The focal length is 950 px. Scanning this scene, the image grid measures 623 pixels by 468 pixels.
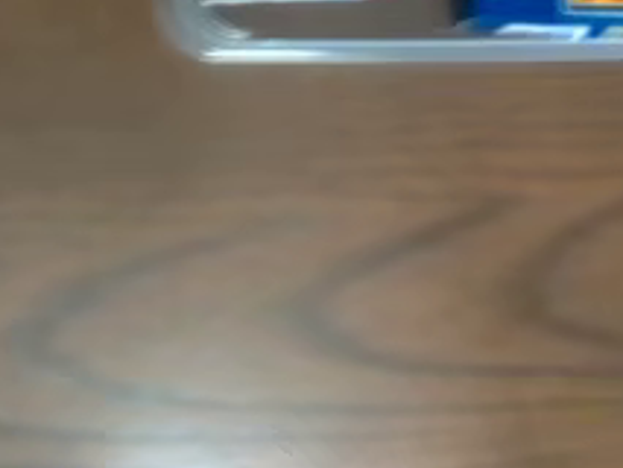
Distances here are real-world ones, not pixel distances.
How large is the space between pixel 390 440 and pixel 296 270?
0.083 m

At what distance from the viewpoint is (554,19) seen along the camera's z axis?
382 millimetres

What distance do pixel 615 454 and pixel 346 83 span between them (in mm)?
201

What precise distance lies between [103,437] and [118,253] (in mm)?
76

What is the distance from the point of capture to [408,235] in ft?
1.347

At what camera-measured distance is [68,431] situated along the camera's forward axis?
0.389 m

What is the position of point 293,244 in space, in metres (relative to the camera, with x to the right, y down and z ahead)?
(-0.008, 0.004, 0.401)

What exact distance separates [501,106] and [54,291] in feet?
0.668

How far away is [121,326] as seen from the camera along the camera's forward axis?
0.389 meters

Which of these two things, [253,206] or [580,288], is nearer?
[253,206]

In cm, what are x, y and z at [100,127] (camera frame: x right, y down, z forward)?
(-8.6, -4.4, 38.0)

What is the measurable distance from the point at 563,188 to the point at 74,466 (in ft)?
0.779

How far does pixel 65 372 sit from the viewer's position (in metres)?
0.386

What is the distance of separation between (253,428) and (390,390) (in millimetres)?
61

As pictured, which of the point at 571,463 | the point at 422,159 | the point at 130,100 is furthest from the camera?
the point at 571,463

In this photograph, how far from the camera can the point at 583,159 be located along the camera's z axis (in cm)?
42.4

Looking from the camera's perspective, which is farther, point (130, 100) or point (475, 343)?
point (475, 343)

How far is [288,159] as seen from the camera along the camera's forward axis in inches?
15.62

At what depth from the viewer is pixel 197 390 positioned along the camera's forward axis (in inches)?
15.68

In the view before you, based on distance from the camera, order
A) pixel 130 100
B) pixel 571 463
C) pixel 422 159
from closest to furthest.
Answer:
pixel 130 100
pixel 422 159
pixel 571 463

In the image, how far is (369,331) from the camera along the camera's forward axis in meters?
0.411

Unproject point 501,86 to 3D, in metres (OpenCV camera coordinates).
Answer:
(0.080, -0.064, 0.413)

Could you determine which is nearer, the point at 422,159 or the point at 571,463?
the point at 422,159
